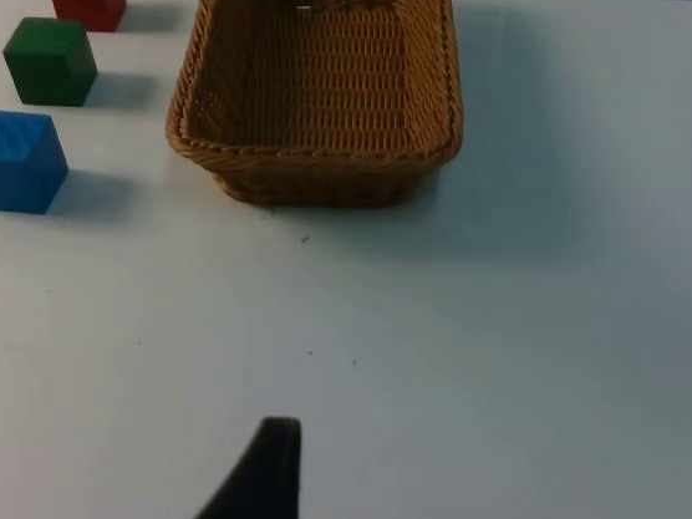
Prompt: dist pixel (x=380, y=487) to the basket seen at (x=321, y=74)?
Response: 365 mm.

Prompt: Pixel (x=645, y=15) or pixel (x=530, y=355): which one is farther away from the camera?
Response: Pixel (x=645, y=15).

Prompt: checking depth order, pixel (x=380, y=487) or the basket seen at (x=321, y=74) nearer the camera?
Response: Pixel (x=380, y=487).

